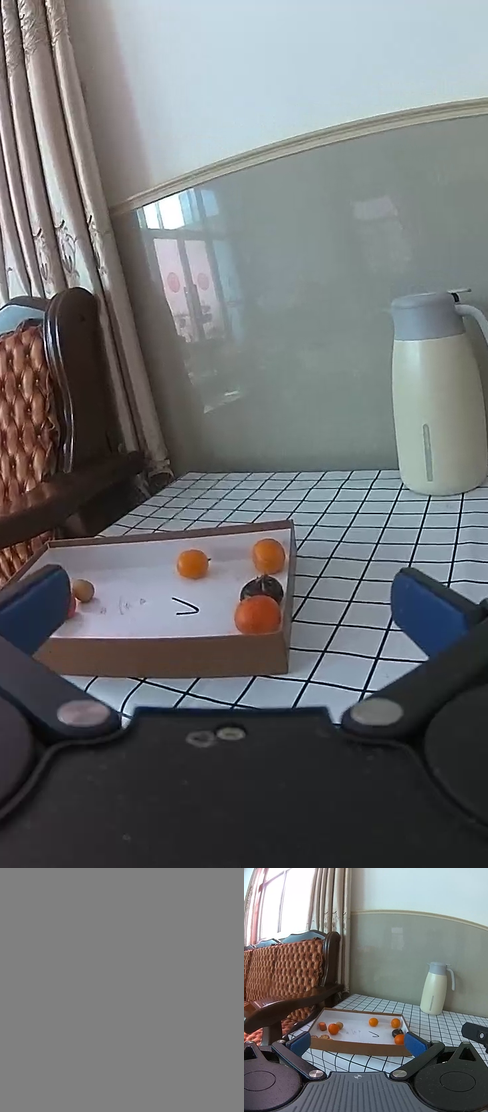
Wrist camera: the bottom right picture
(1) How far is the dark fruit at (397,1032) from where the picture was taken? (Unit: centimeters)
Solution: 47.8 cm
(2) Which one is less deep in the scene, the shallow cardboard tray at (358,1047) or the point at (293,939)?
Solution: The shallow cardboard tray at (358,1047)
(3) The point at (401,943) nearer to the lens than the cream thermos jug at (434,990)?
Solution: No
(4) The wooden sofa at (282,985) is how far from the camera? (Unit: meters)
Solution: 0.886 m
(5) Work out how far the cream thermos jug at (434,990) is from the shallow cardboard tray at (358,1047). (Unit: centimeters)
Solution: 49.7 cm
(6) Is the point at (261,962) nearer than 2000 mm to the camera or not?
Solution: Yes
